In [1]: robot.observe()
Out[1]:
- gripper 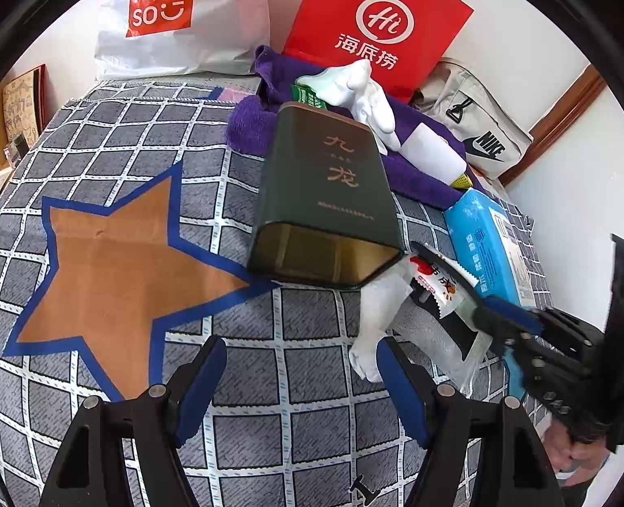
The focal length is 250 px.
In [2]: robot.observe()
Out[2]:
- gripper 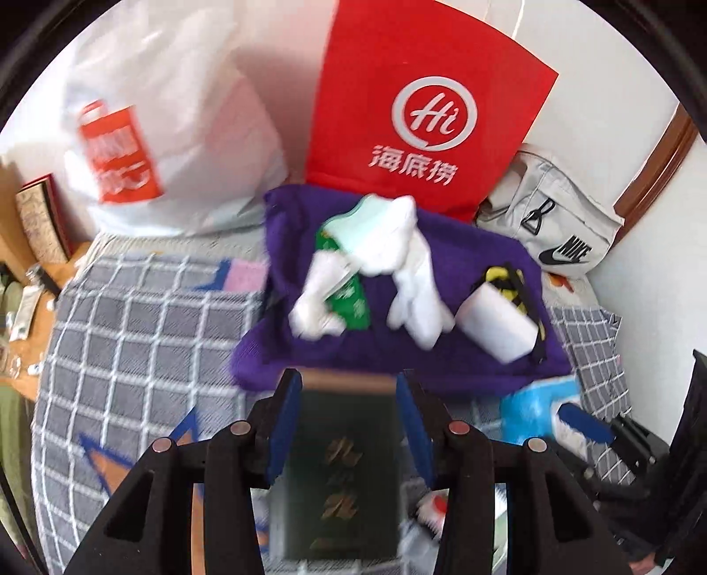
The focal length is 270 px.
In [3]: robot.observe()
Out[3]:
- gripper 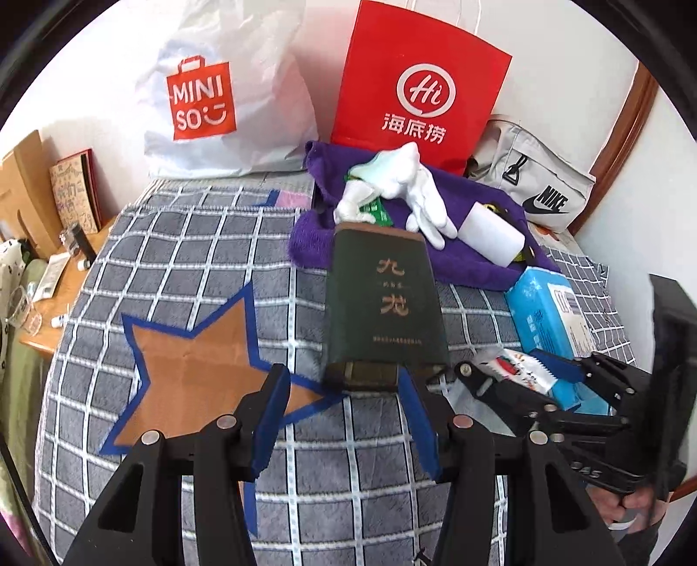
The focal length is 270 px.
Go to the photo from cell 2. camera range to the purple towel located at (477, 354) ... 0.26m
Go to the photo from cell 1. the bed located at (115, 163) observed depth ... 0.15m
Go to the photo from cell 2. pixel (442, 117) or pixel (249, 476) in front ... pixel (249, 476)
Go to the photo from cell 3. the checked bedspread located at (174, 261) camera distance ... 0.23m
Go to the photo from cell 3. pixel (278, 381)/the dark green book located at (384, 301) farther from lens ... the dark green book located at (384, 301)
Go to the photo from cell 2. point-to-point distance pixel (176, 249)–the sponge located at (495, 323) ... 0.33m
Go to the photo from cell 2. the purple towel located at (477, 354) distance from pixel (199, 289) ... 0.29m
